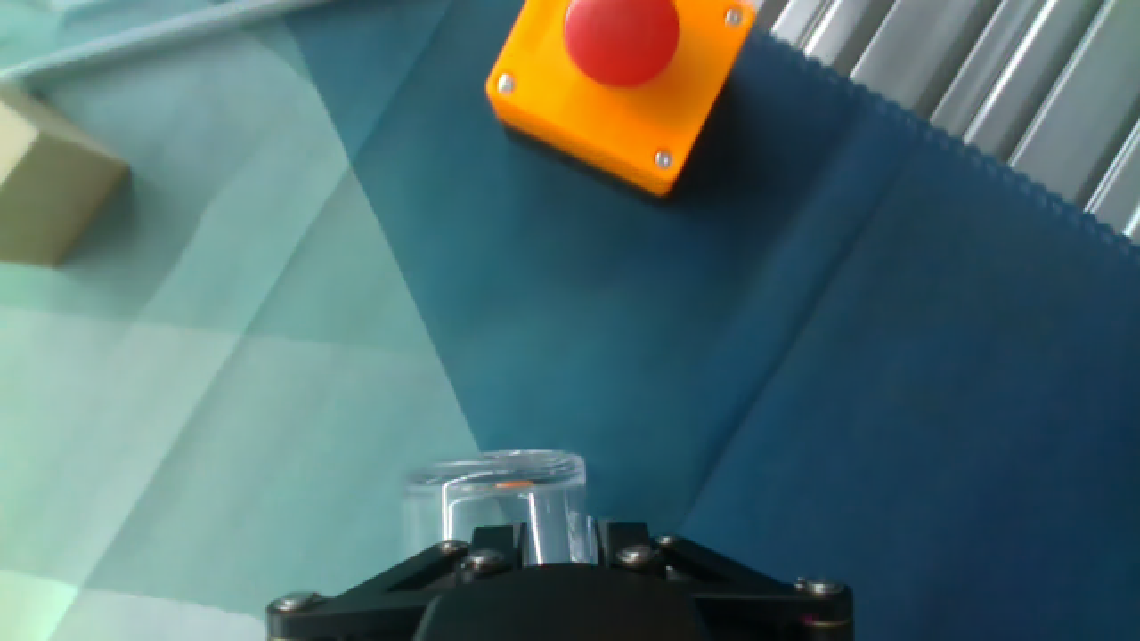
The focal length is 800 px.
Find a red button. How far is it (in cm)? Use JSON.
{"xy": [624, 32], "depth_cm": 26.9}
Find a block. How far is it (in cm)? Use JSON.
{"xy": [61, 175], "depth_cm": 32.5}
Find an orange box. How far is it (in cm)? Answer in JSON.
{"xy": [627, 130], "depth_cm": 29.1}
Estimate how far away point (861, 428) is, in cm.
34.6
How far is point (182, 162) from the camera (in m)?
0.359
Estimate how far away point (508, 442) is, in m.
0.351
